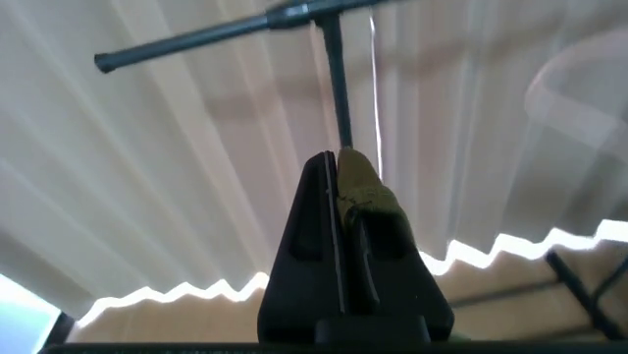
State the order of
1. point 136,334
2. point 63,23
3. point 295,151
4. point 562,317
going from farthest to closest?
point 136,334, point 562,317, point 295,151, point 63,23

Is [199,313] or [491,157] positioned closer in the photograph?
[491,157]

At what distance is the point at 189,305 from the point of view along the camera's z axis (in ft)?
4.377

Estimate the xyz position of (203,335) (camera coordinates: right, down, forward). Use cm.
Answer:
(-41.1, 61.7, 122.8)

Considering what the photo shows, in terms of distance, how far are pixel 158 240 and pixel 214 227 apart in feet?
0.681

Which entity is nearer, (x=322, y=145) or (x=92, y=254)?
(x=322, y=145)

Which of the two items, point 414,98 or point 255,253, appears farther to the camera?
point 255,253

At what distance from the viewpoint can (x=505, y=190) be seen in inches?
37.35

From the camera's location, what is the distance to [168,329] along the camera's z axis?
1.283 meters

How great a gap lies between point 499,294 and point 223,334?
102.5cm

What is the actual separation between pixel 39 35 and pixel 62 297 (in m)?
1.136

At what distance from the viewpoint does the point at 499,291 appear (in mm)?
1120

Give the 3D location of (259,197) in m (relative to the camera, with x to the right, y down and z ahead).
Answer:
(-0.147, 0.061, 0.936)

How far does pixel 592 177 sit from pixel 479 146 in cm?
40.9

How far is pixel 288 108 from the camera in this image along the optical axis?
729mm

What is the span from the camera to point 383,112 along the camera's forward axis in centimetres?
74.0

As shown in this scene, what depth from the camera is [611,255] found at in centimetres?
109.9

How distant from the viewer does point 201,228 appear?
1.029 m

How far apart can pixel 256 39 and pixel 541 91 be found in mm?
643

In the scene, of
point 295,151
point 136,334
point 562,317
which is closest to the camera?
point 295,151

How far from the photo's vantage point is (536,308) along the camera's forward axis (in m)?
1.060

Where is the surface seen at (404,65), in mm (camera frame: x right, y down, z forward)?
(199, -232, 672)

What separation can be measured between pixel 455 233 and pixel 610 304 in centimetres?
50.5
